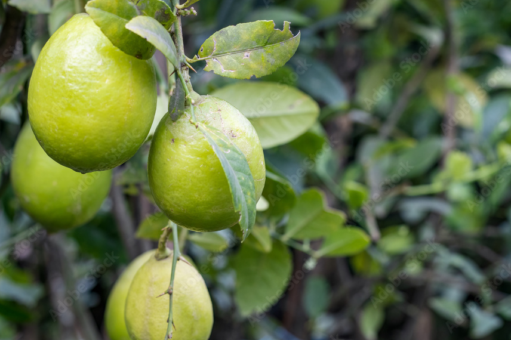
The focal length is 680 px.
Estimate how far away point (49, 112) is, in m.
0.349
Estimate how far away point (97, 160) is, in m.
0.352
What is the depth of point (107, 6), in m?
0.321
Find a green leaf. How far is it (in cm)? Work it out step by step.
Pixel: (234, 175)
Endpoints: (213, 126), (251, 229)
Size in pixels = sqrt((251 - 213)**2 + (229 - 126)**2) = 110 px
Real size ~ 5.4 cm
Depth = focal length * real size / size in pixels = 680 * 5.4 / 110 = 33.4 cm
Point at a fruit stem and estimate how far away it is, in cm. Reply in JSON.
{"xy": [170, 287], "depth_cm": 40.0}
